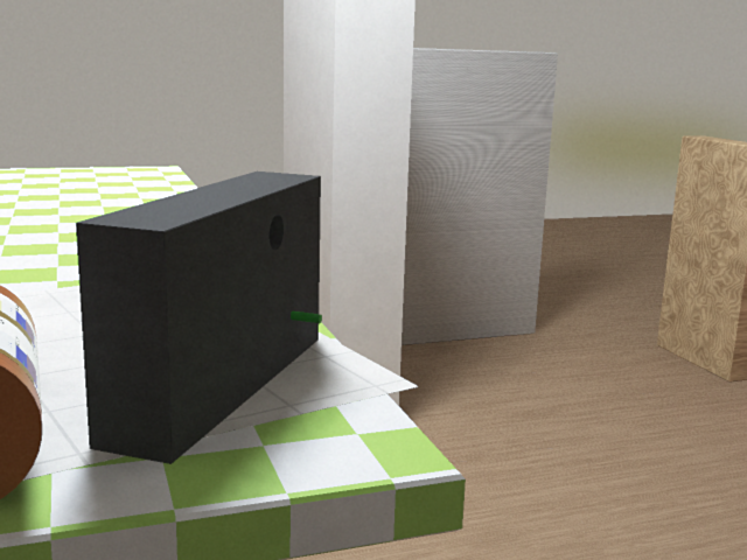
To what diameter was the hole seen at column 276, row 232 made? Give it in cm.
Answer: 2.0 cm.
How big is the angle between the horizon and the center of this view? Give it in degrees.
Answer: 15°.
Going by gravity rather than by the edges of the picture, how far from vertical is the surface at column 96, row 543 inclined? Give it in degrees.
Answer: 0°.
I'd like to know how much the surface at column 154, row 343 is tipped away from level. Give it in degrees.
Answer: 90°.
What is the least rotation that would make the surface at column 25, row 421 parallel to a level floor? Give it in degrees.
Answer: 90°.
